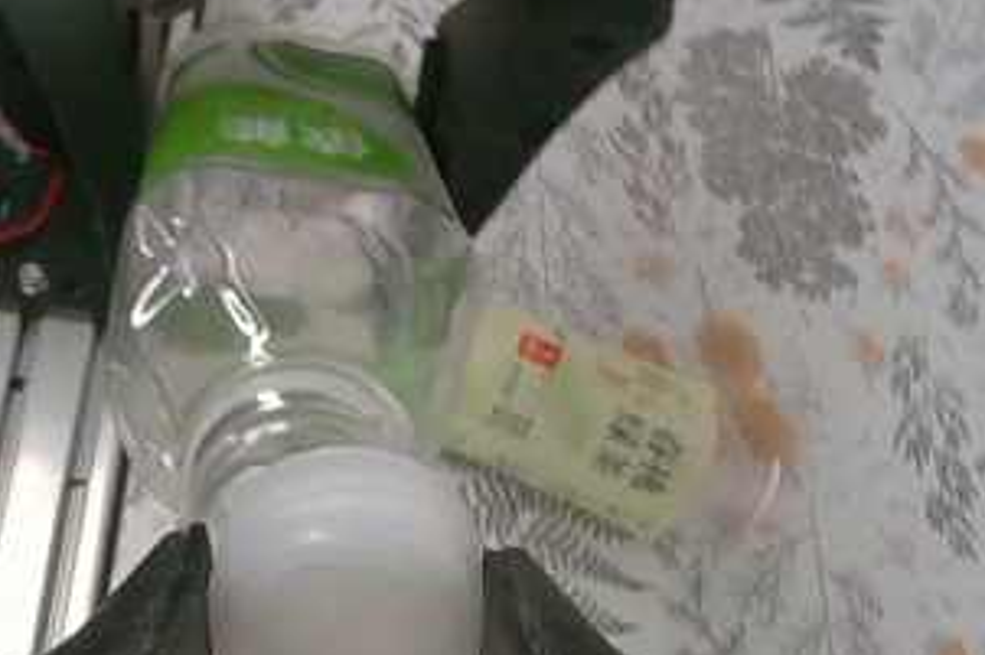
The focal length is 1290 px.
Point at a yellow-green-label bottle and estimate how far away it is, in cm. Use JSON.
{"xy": [598, 415], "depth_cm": 47.8}
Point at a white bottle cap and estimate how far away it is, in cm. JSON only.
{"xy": [340, 578], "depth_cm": 13.7}
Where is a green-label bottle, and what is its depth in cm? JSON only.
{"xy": [282, 219], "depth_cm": 19.3}
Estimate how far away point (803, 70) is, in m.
0.64
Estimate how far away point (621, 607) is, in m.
0.51
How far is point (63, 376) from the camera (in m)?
0.52
